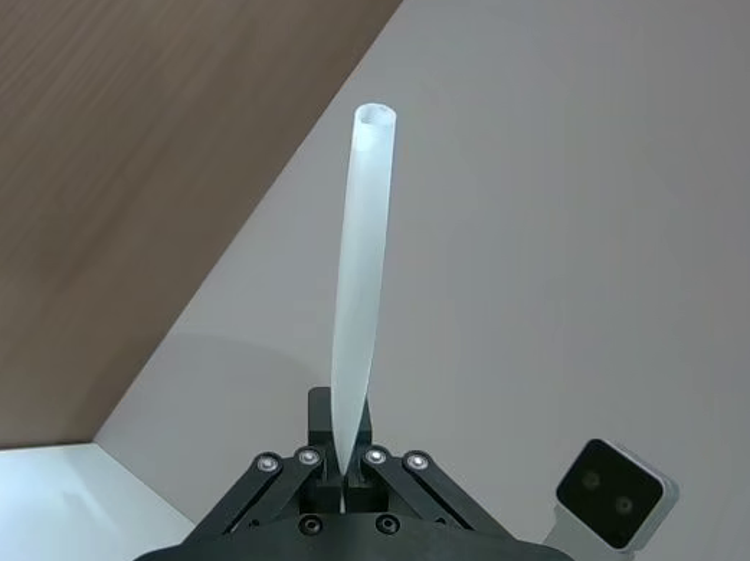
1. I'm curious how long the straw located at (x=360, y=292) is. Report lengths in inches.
Roughly 4.0 in.
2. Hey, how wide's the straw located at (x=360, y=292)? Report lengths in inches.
About 0.5 in across.
